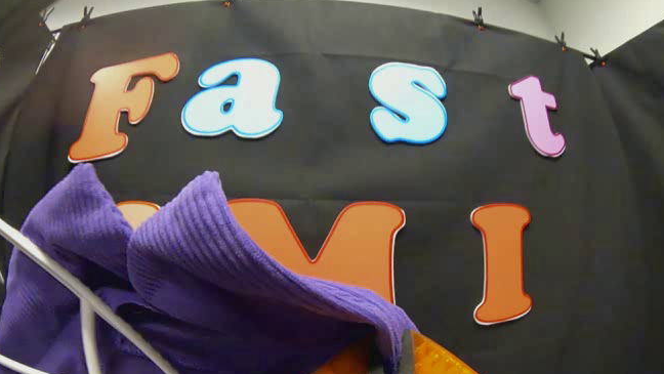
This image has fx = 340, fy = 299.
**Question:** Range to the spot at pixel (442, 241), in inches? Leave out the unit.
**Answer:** 26.9

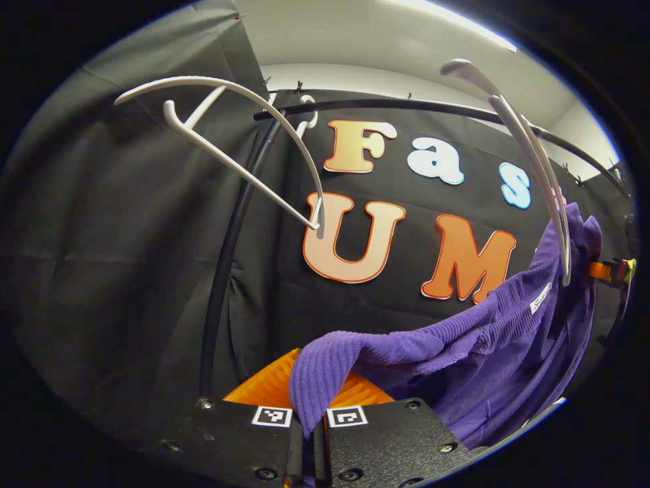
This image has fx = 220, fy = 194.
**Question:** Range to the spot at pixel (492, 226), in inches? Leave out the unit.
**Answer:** 24.3

